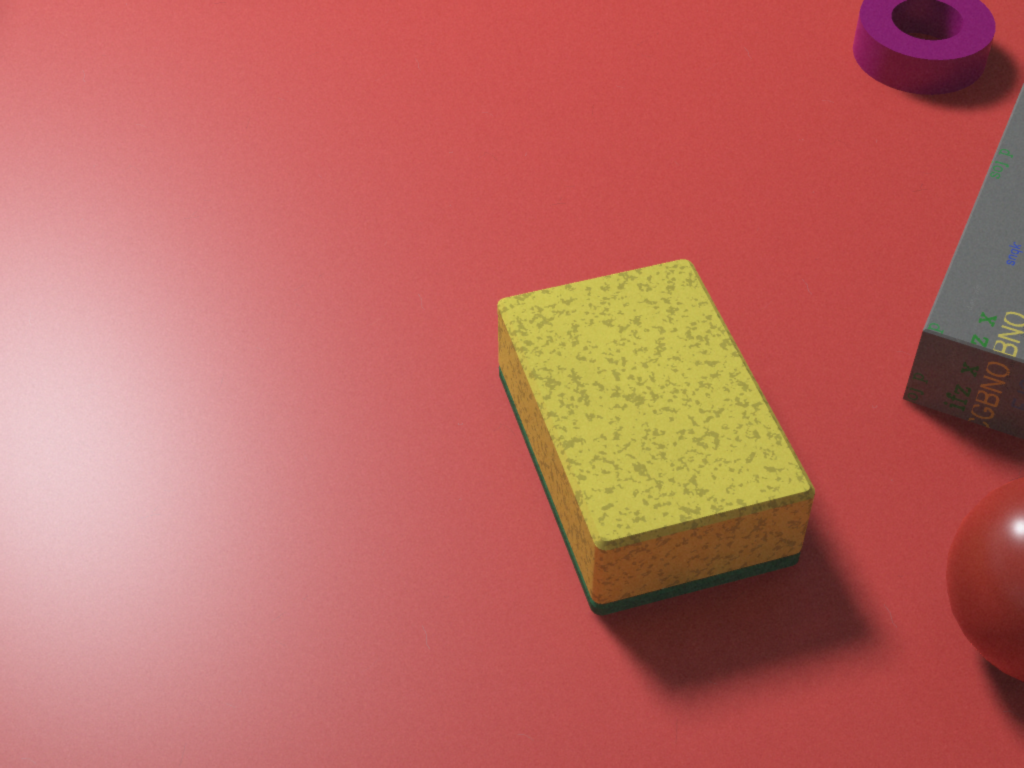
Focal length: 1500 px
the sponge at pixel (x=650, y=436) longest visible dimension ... 12 cm
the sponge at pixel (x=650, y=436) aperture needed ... 8 cm
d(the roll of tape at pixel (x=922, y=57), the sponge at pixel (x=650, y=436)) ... 27 cm
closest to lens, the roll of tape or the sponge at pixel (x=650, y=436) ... the sponge
